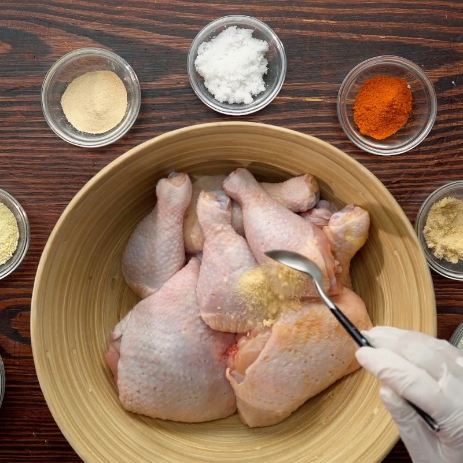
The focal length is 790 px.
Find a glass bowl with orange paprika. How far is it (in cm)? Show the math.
Pixel: (387, 105)
Opposite edges: (370, 151), (403, 58)
Size in pixels = sqrt((403 - 370)**2 + (151 - 58)**2) = 99 px
Real size ~ 9.0 cm
Distance from the camera = focal length * real size / size in pixels = 790 * 9.0 / 99 = 71.8 cm
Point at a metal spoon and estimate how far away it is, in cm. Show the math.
Pixel: (345, 322)
Opposite edges: (280, 249), (438, 430)
Size in pixels = sqrt((438 - 280)**2 + (430 - 249)**2) = 240 px
Real size ~ 19.6 cm
Distance from the camera = focal length * real size / size in pixels = 790 * 19.6 / 240 = 64.5 cm
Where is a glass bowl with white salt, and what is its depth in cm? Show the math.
Pixel: (236, 65)
Opposite edges: (229, 114), (244, 16)
Size in pixels = sqrt((244 - 229)**2 + (114 - 16)**2) = 99 px
Real size ~ 8.9 cm
Distance from the camera = focal length * real size / size in pixels = 790 * 8.9 / 99 = 71.0 cm
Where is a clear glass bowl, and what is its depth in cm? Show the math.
Pixel: (270, 55)
Opposite edges: (203, 102), (274, 32)
Size in pixels = sqrt((274 - 203)**2 + (102 - 32)**2) = 100 px
Real size ~ 8.9 cm
Distance from the camera = focal length * real size / size in pixels = 790 * 8.9 / 100 = 70.3 cm
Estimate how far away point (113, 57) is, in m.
0.703
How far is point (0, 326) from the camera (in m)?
0.724
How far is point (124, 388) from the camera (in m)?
0.684
